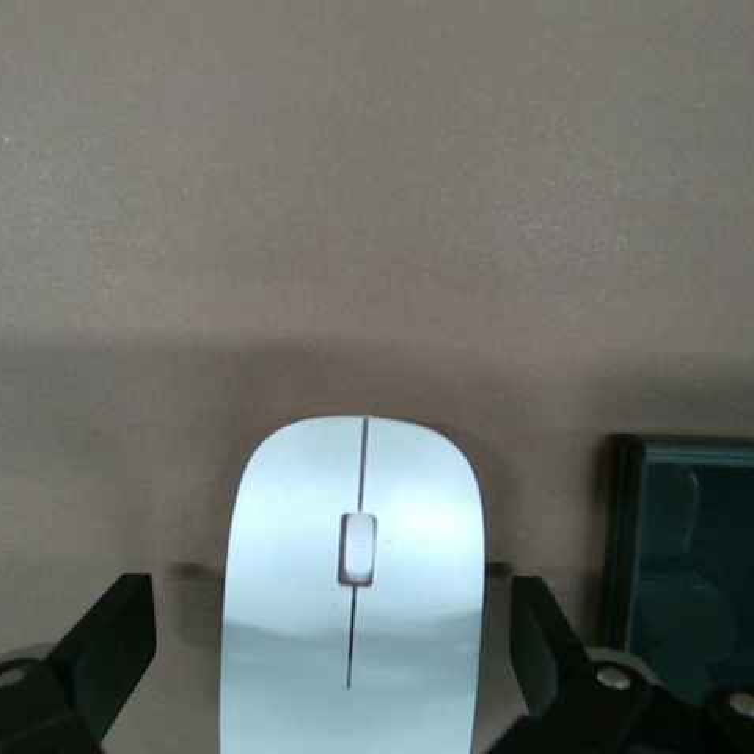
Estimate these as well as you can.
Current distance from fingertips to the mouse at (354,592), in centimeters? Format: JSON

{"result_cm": 4.3}

